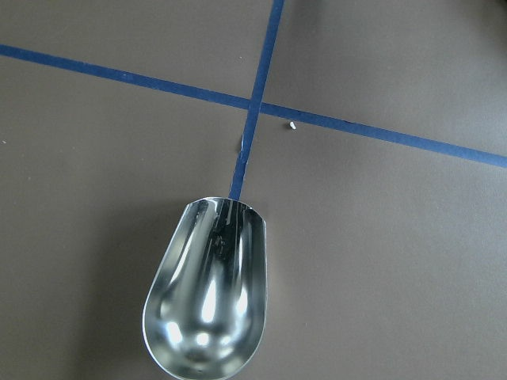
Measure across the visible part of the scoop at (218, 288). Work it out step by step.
Actual size ≈ 9.6 cm
Edge pixels: (150, 288), (265, 288)
Size in the image = 265 - 150 = 115 px
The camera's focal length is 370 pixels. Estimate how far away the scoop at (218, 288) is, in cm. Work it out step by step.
Distance = focal length · actual size / size in the image = 370 · 9.6 / 115 = 30.9 cm
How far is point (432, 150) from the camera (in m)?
0.339
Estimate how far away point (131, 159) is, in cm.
33.3
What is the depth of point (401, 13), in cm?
34.4
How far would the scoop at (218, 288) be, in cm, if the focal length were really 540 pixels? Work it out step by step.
Distance = focal length · actual size / size in the image = 540 · 9.6 / 115 = 45.1 cm
